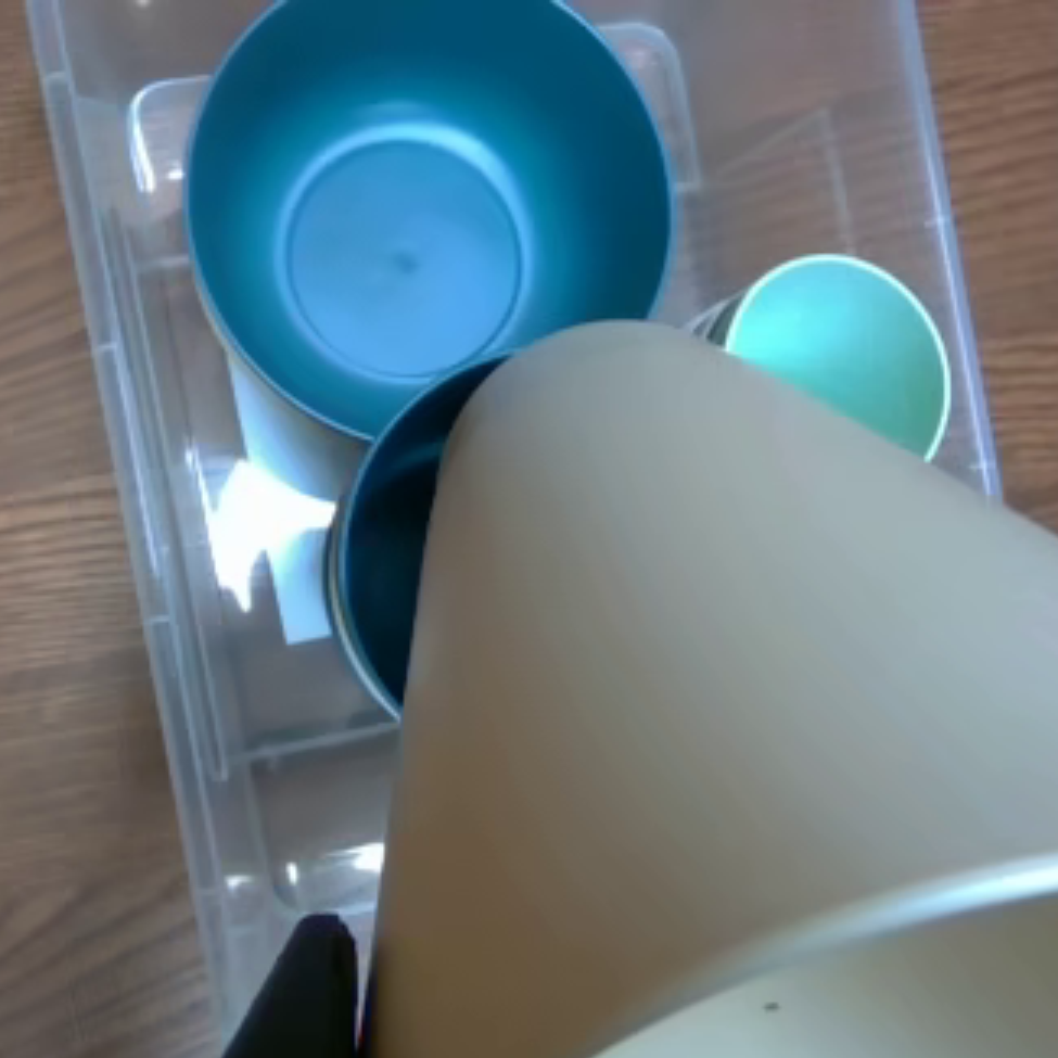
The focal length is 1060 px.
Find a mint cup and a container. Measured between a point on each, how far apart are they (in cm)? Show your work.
Mint cup: at (828, 327), depth ≈ 34.3 cm
Container: at (779, 79), depth ≈ 39.3 cm
Offset in the image plane ≈ 10.6 cm
Depth offset = 39.3 - 34.3 = 5.0 cm
Distance = √(offset in the image plane² + depth offset²) = √(10.6² + 5.0²) = 11.7 cm
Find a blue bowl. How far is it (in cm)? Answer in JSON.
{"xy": [431, 190], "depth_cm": 42.0}
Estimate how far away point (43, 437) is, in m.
0.435
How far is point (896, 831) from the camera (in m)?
0.059
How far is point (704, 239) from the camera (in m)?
0.462
